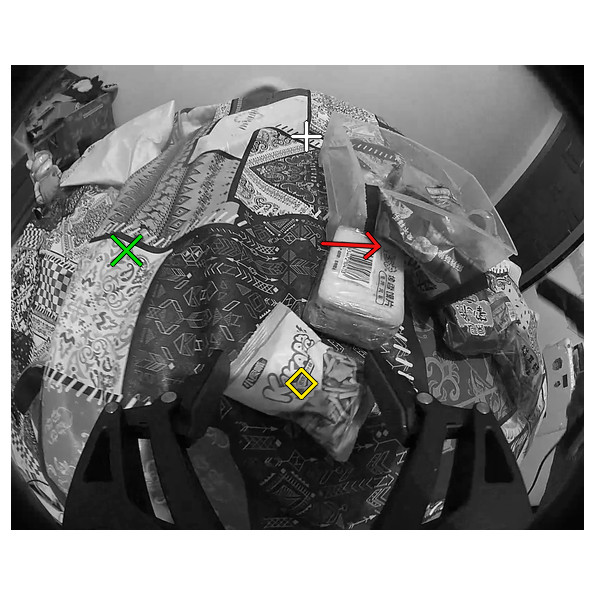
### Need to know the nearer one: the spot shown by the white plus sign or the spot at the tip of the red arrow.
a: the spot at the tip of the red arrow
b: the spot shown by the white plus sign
a: the spot at the tip of the red arrow

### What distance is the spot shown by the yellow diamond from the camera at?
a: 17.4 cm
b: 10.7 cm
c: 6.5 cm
b: 10.7 cm

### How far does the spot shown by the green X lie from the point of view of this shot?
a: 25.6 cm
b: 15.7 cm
b: 15.7 cm

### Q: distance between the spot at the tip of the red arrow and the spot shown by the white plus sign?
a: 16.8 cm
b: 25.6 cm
b: 25.6 cm

